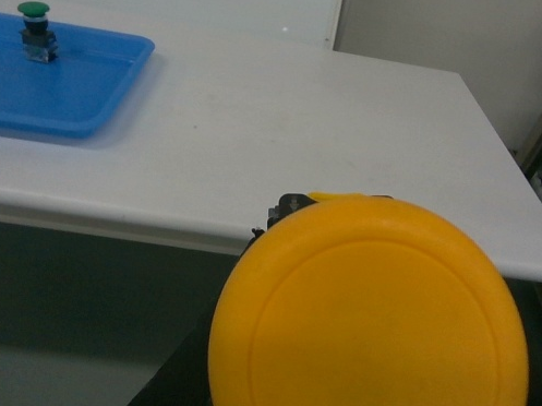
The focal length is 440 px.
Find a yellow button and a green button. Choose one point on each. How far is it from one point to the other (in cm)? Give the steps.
Yellow button: pixel (365, 302), depth ~ 7.6 cm
Green button: pixel (34, 10), depth ~ 57.0 cm
Difference in the image plane ~ 40.5 cm
Depth difference = 57.0 - 7.6 = 49.4 cm
Total distance = sqrt(difference in the image plane**2 + depth difference**2) = sqrt(40.5**2 + 49.4**2) = 63.9 cm
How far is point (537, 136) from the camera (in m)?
1.133
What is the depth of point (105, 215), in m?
0.433
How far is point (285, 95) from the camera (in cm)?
66.3
